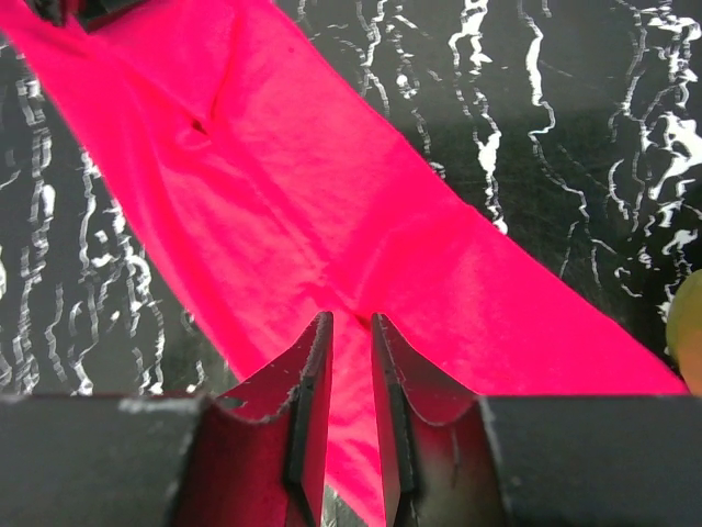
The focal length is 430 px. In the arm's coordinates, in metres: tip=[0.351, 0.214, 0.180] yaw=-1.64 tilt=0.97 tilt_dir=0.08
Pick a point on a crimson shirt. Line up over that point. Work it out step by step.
Crimson shirt: pixel (330, 198)
Where the gripper would land: (401, 312)
Offset right in the image ≈ -0.050 m
Offset up in the image ≈ 0.085 m
Image right, in the arm's axes = (cos(yaw), sin(yaw)) = (cos(-1.64), sin(-1.64)) = (-0.069, -0.998)
Image up, in the arm's axes = (-sin(yaw), cos(yaw)) = (0.998, -0.069)
Move = offset right × image right + offset up × image up = -0.050 × (-0.069, -0.998) + 0.085 × (0.998, -0.069) = (0.088, 0.044) m
Target = tip + move = (0.351, 0.214) + (0.088, 0.044) = (0.439, 0.258) m
Distance to move = √(0.088² + 0.044²) = 0.098 m
Lined up before moving (within 0.02 m)? 0.098 ≥ 0.02, so no
